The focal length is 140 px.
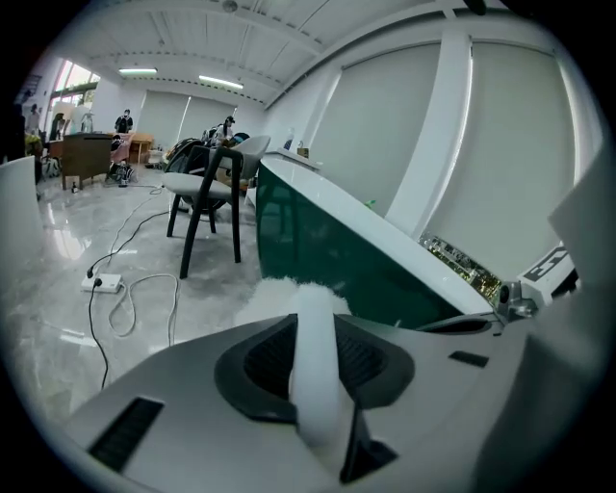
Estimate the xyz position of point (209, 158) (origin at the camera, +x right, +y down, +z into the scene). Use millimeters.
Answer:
(-637, -561, 748)

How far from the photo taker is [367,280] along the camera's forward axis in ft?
0.850

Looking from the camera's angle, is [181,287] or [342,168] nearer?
[181,287]

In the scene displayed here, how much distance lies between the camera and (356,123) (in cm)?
115.3

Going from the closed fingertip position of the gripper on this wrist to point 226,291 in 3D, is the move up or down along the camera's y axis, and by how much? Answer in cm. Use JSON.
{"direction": "down", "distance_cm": 17.2}

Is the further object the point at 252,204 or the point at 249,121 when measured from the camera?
the point at 249,121

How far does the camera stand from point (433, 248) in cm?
80.1

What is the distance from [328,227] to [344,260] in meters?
0.080

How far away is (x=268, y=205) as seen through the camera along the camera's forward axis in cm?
55.8

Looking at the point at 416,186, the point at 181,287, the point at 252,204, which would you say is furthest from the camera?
the point at 252,204

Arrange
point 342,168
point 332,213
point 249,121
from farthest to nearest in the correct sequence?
1. point 249,121
2. point 342,168
3. point 332,213

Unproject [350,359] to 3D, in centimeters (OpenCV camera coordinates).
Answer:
(2.6, 7.1, 7.4)

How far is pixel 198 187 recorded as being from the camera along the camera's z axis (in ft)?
1.637

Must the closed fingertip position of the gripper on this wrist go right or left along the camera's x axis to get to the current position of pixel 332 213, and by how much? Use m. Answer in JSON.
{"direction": "right", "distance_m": 0.045}

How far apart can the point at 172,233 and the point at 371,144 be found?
1.714 metres

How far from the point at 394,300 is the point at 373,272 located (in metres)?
0.062

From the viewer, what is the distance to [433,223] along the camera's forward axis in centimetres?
71.2

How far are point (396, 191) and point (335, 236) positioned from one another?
879 mm

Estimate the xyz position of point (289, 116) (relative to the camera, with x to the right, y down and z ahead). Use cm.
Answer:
(-35.1, -237.9, 216.2)

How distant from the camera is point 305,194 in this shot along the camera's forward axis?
37.5 cm

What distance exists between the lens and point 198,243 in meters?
0.859

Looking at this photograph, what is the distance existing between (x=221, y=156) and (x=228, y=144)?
0.865 metres

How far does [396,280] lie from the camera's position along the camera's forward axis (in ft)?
0.705

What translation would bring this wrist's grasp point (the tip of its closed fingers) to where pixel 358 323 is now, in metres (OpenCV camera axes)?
(0.024, -0.004, -0.027)

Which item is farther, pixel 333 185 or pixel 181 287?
pixel 333 185

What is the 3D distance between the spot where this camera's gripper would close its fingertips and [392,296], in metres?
0.182

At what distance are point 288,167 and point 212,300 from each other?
86.7 centimetres
